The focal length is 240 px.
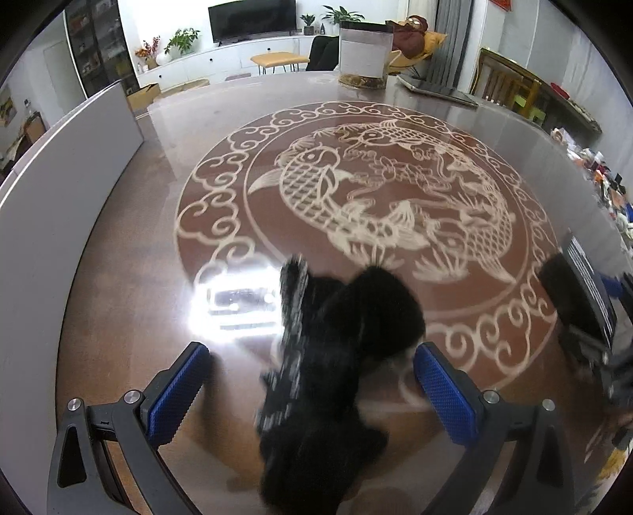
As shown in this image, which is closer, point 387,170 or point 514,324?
point 514,324

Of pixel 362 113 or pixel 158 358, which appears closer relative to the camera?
pixel 158 358

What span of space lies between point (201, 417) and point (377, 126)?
290 millimetres

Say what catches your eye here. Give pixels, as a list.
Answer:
- television (252, 18)

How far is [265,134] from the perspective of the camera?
213 mm

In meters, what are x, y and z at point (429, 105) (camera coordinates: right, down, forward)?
(0.184, -0.258, 0.275)

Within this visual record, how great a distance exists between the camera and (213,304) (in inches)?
4.98

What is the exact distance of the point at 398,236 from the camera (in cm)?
14.7

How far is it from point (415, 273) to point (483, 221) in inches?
3.55

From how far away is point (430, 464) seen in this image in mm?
82

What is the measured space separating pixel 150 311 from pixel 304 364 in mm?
104

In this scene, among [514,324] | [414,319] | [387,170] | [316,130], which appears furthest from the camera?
[316,130]

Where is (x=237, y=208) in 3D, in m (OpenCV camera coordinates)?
(-0.050, -0.045, 0.161)

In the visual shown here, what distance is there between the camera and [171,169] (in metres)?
0.19

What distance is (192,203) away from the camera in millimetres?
166

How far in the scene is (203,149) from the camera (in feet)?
0.68

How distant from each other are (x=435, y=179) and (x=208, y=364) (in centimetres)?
21.4

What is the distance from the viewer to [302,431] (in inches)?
2.70
